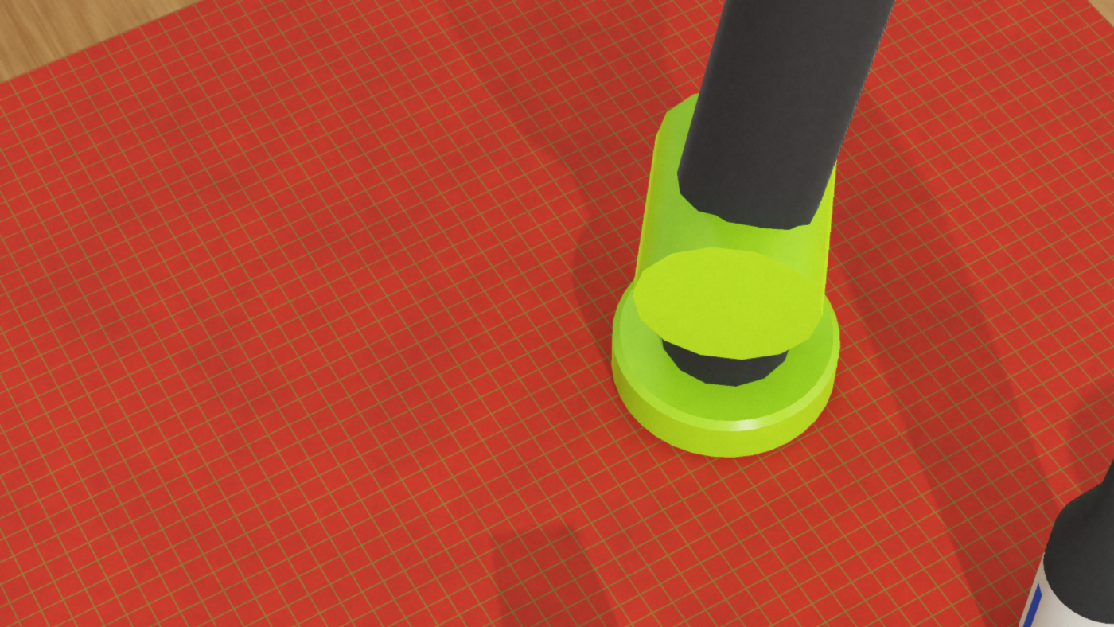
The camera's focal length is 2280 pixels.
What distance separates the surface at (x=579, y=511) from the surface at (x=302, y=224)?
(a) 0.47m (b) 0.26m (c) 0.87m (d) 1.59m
b

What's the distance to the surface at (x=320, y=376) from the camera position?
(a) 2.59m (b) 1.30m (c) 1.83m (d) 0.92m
b

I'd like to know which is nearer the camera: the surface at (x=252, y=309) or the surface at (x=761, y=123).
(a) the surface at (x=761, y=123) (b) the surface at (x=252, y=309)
a

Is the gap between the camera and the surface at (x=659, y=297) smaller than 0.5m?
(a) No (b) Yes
a

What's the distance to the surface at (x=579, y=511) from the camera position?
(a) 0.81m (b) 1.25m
b

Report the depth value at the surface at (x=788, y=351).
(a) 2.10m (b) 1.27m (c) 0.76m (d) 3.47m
b

